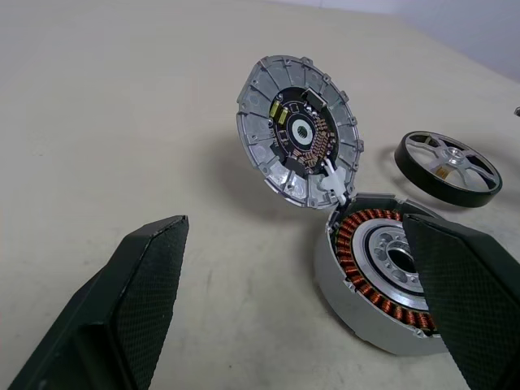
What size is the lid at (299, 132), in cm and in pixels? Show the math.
Physical size: about 8.9 cm
Endpoints: (274, 56), (324, 207)
Size in pixels = sqrt((324 - 274)^2 + (207 - 56)^2) = 159 px
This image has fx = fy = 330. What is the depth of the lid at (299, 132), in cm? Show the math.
Depth = focal length * physical size / size in pixels = 330 * 8.9 / 159 = 18.5 cm
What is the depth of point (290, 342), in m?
0.15
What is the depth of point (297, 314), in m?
0.16
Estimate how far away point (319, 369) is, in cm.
14.0
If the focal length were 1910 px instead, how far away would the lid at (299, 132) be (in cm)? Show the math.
Depth = focal length * physical size / size in pixels = 1910 * 8.9 / 159 = 106.9 cm
